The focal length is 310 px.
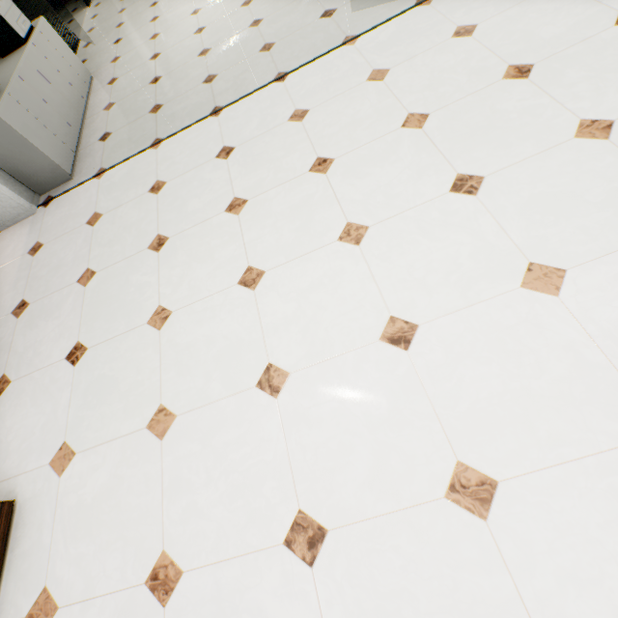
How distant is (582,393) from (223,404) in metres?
1.73

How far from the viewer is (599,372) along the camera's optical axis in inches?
51.8

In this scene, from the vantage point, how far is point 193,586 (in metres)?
1.45

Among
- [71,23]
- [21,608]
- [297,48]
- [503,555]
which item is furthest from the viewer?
[71,23]

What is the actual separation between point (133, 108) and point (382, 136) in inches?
137

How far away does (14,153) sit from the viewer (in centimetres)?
327

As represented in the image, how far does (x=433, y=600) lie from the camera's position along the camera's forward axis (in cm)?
118

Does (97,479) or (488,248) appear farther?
(97,479)

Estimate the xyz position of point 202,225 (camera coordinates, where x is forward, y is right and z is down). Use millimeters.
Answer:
(2543, -878, -687)

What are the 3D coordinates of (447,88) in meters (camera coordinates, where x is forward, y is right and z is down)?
(2.33, 1.05, -1.67)

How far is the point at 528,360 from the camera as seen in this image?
1.41 m

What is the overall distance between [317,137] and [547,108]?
1579mm

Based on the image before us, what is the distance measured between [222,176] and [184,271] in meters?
0.99

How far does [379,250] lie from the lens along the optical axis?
1912 mm

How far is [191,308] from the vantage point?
219 centimetres

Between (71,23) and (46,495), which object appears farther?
(71,23)

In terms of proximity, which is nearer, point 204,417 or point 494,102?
point 204,417

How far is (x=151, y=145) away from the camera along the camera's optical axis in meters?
3.40

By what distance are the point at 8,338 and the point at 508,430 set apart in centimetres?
377

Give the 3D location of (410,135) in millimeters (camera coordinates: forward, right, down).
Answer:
(2242, 739, -1258)

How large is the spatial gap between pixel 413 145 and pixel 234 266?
5.07ft

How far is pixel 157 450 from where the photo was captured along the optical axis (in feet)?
5.91

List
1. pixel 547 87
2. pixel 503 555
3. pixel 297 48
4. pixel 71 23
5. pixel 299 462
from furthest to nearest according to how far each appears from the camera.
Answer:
pixel 71 23, pixel 297 48, pixel 547 87, pixel 299 462, pixel 503 555
